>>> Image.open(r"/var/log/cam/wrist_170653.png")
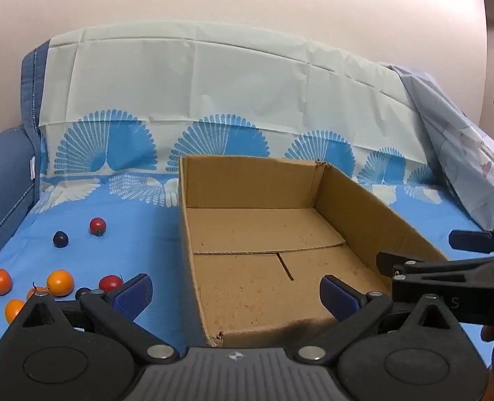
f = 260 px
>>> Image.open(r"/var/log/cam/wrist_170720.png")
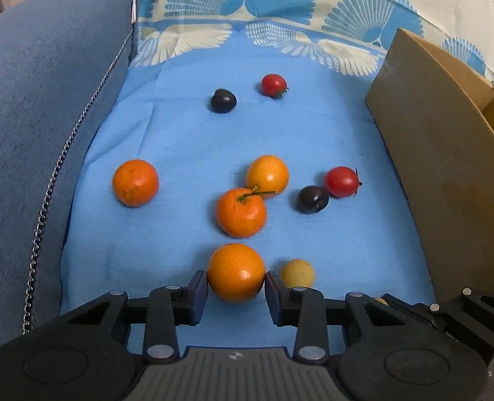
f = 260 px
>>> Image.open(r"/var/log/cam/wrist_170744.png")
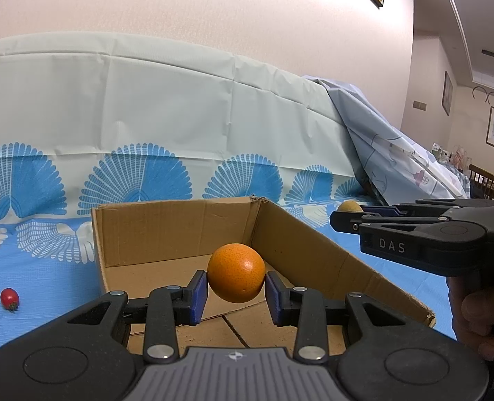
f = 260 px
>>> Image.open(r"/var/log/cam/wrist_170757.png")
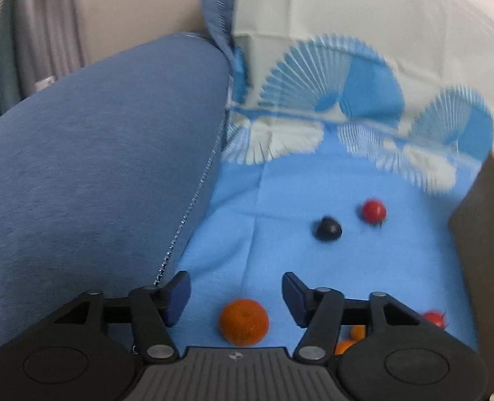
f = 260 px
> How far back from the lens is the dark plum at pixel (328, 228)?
26.4 cm.
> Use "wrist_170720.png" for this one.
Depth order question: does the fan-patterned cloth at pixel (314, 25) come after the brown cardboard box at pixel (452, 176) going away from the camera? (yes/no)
Yes.
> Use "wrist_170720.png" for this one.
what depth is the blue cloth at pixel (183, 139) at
25.4 cm.
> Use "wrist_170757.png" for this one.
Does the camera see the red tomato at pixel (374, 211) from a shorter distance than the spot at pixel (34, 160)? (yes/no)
No.
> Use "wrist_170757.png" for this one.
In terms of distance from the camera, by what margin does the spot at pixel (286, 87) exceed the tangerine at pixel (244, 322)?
24.1 cm.
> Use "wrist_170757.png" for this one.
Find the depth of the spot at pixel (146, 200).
16.0 cm.
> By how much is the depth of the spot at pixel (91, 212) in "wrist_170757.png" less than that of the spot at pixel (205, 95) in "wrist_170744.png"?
49.1 cm.
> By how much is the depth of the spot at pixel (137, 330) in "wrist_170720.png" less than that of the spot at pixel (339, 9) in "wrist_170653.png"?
59.6 cm.
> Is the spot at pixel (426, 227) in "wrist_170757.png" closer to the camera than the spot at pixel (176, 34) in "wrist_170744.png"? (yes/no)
Yes.
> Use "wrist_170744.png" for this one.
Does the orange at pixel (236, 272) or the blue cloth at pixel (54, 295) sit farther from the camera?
The blue cloth.
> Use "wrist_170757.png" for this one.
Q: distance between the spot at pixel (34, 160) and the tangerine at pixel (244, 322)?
17.1 cm.
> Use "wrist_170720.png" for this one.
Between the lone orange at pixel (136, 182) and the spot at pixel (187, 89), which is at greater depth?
The spot at pixel (187, 89).
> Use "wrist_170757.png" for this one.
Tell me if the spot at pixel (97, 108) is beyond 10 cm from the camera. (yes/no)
Yes.
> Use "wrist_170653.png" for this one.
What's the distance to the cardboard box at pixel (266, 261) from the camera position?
37.4 cm.
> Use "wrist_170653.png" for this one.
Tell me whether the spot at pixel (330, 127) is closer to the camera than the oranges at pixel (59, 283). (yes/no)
No.
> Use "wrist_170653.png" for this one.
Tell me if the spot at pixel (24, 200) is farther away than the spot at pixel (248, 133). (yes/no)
No.
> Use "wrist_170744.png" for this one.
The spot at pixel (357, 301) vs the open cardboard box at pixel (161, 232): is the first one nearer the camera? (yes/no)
Yes.
